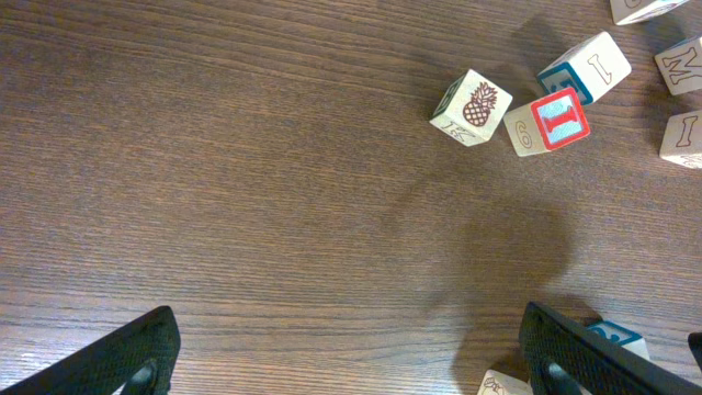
Question: Report the depth value at the point at 273,159. Measure in centimeters.
Answer: 21.9 centimetres.

Question: Report the depth value at the point at 427,262. Measure in centimeters.
Answer: 22.9 centimetres.

Question: Report the depth value at the point at 439,58. Measure in centimeters.
Answer: 23.0 centimetres.

